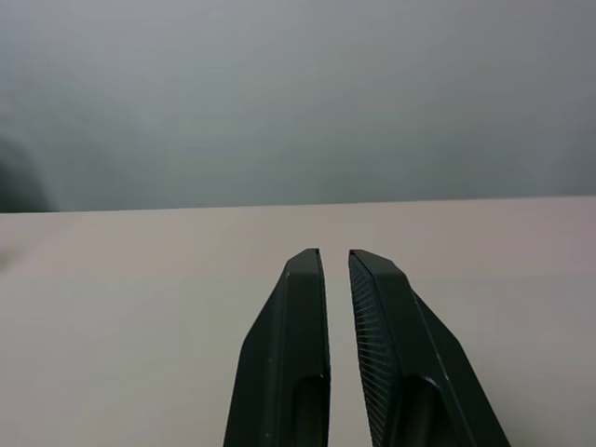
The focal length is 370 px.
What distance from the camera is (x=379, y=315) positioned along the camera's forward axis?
0.068 metres

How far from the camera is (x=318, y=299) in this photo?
0.070 metres

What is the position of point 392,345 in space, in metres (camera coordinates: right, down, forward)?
(0.017, 0.021, 0.062)

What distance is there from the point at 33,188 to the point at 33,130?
140 mm

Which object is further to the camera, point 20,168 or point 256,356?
point 20,168

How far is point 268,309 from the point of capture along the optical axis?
7.2 cm

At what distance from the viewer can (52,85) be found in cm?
78.4

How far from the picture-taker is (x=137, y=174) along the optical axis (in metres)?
0.839

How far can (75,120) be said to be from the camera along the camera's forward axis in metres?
0.803

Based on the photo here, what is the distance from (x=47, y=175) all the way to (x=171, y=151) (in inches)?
12.23

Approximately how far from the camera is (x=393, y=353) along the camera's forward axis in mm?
61

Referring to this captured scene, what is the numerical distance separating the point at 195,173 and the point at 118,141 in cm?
18.2

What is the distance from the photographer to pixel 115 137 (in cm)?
80.9

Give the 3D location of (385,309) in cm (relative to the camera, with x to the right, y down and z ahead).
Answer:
(1.7, 1.6, 6.8)

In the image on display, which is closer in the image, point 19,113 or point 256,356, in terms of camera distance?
point 256,356

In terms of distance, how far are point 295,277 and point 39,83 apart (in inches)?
37.31

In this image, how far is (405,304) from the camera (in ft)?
0.228

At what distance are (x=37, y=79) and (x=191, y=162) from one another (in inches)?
14.49

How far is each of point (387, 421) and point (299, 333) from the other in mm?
22

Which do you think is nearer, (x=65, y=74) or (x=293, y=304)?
(x=293, y=304)

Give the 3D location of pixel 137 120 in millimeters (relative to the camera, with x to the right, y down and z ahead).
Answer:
(-339, -223, 793)
